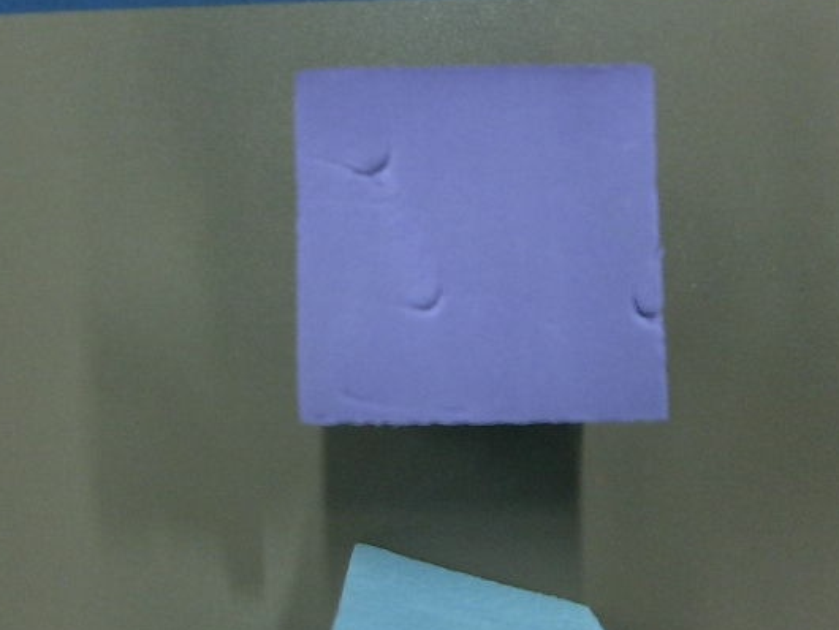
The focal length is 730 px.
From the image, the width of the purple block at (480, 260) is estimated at 6.0 cm.
